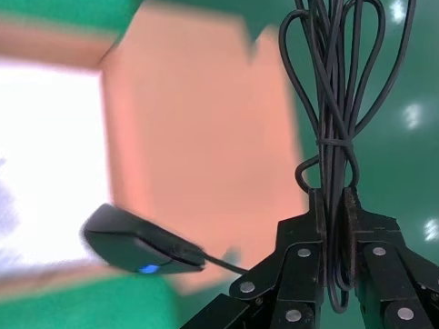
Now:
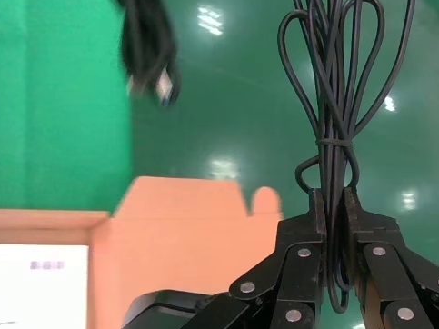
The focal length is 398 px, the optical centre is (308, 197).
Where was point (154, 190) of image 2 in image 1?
[158, 24]
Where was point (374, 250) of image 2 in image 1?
on the gripper
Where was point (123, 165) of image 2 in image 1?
[124, 9]
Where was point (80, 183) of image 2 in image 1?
[82, 21]
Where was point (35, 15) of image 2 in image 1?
out of view
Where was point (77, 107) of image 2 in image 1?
out of view
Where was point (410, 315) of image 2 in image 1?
on the gripper
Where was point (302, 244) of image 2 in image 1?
on the gripper
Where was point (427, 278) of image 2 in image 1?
on the gripper
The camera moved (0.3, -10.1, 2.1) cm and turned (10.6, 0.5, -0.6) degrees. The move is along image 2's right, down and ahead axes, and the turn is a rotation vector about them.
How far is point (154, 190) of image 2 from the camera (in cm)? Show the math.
Match in image 1: (158, 24)
Lens distortion: small
With the camera's turn undone = (158, 24) rotated by (-10.6, -0.5, 0.6) degrees = (164, 104)
Parallax in y = 104 - 190 = -86 px
Pixels from centre = 104 - 197 = -93 px
Depth = (focal length × move down - pixels from centre × move ahead) / parallax = (398 × (-10.1) - (-93) × 2.1) / (-86) = (-4019.8 - (-195.3)) / (-86) = -3824.5 / (-86) = 44.5 cm
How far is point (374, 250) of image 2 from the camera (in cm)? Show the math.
Match in image 1: it moves with the camera, so can't triangulate
Estimated depth ≈ 11.6 cm
